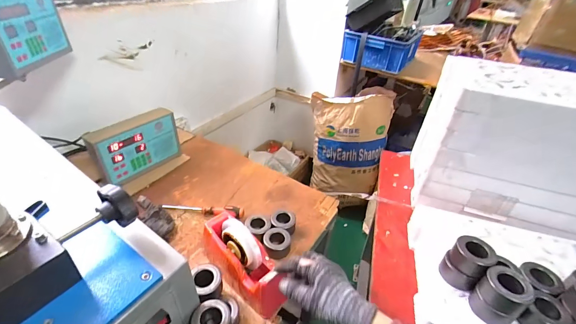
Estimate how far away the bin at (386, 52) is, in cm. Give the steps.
Opposite edges: (341, 51), (416, 51)
Physical span ≈ 37.9 cm
Span in pixels = 416 - 341 = 75 px
Focal length ≈ 290 px
Depth = focal length × physical span / span in pixels = 290 × 37.9 / 75 = 146.5 cm
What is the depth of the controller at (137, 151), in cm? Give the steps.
Opposite edges: (89, 153), (175, 123)
Physical span ≈ 25.4 cm
Span in pixels = √((175 - 89)² + (153 - 123)²) = 91 px
Depth = focal length × physical span / span in pixels = 290 × 25.4 / 91 = 80.9 cm
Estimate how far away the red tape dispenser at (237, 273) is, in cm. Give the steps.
Opposite edges: (208, 220), (279, 309)
Physical span ≈ 22.3 cm
Span in pixels = √((279 - 208)² + (309 - 220)²) = 114 px
Depth = focal length × physical span / span in pixels = 290 × 22.3 / 114 = 56.7 cm
